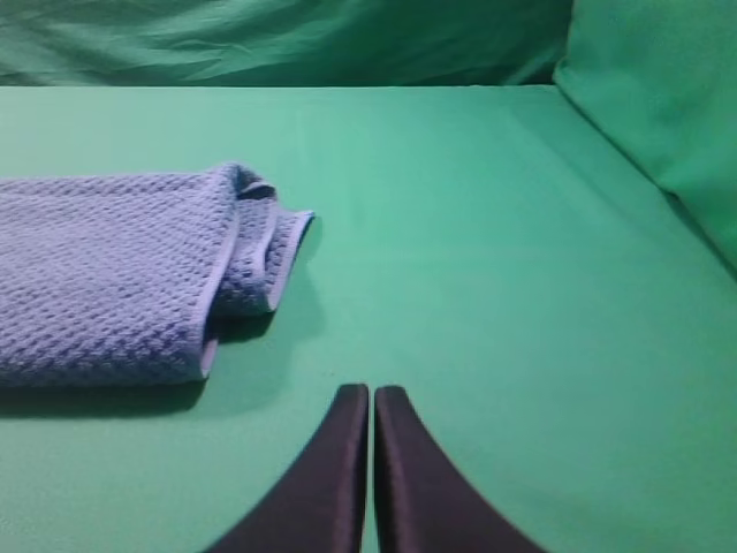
Operator: What distance is the loose under-hem @ [289, 247] from the camera at? (in inches)
Robot: 15.3
Operator: How far is it from the spot at [598, 72] over to the loose under-hem @ [289, 247]? (in inches)
Robot: 15.2
Operator: Find the distance between the spot at [730, 381] and the spot at [100, 197]. (in inches)
Robot: 16.3
Operator: What is the Euclidean distance between the spot at [511, 103] and the spot at [8, 227]? (in inches)
Robot: 19.2
